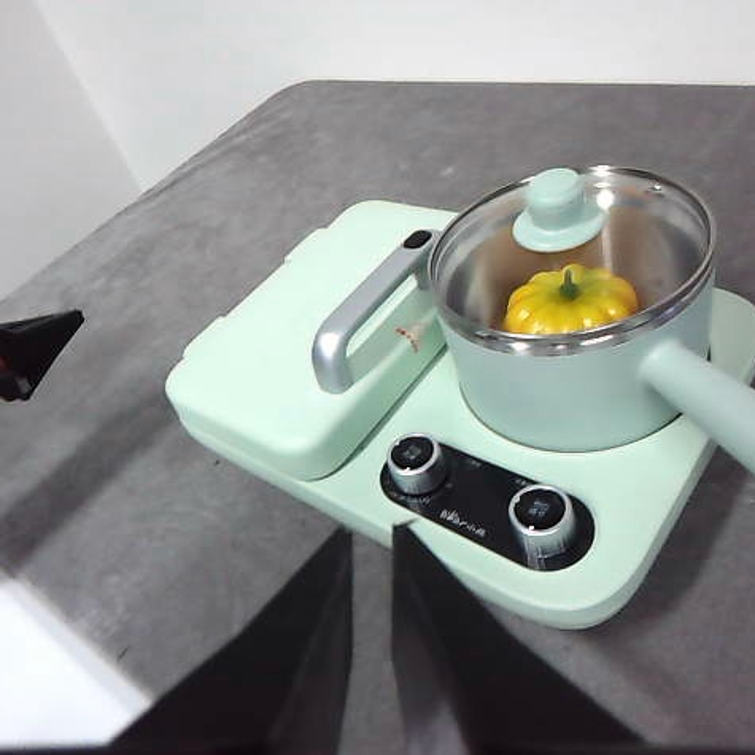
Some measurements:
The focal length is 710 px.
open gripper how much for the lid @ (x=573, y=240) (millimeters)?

100 millimeters

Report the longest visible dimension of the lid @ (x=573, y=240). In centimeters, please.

15.1 centimeters

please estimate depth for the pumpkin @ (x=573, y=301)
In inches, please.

17.0 inches

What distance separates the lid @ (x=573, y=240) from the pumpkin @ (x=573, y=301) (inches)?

2.3 inches

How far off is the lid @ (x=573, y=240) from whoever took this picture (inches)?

15.0 inches

